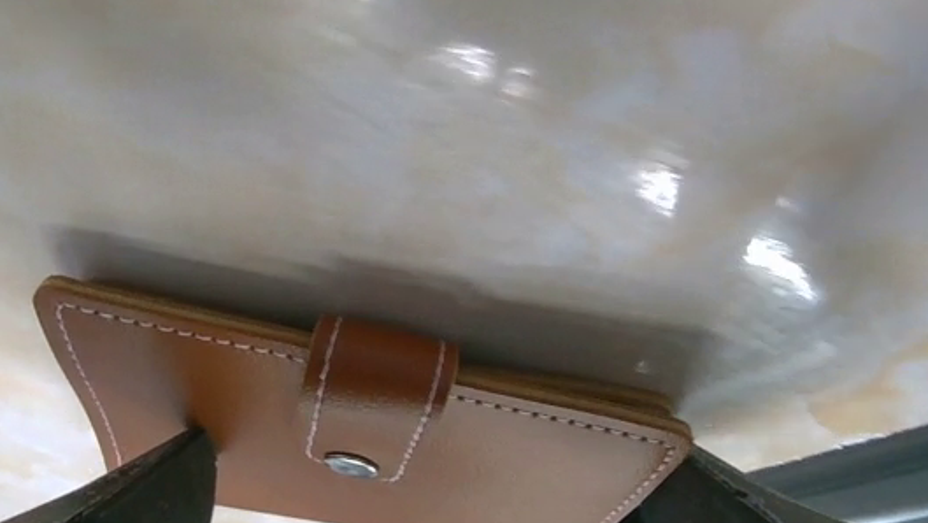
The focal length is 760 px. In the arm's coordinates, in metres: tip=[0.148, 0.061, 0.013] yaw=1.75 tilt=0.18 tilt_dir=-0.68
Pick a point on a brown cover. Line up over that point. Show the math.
Brown cover: pixel (520, 458)
Spot straight below the gripper: (425, 438)
Offset right in the picture ≈ 0.018 m
Offset up in the picture ≈ 0.012 m, ignoring height (the point only appears below the landing spot because of the viewpoint)
Picture right, in the arm's axes = (cos(yaw), sin(yaw)) = (cos(1.75), sin(1.75)) = (-0.178, 0.984)
Picture up, in the arm's axes = (-sin(yaw), cos(yaw)) = (-0.984, -0.178)
Move = offset right × picture right + offset up × picture up = 0.018 × (-0.178, 0.984) + 0.012 × (-0.984, -0.178) = (-0.015, 0.016) m
Target = tip + move = (0.148, 0.061) + (-0.015, 0.016) = (0.133, 0.077) m
Length of the move = √((-0.015)² + 0.016²) = 0.022 m
Lined up already (within 0.02 m)? 0.022 ≥ 0.02, so no
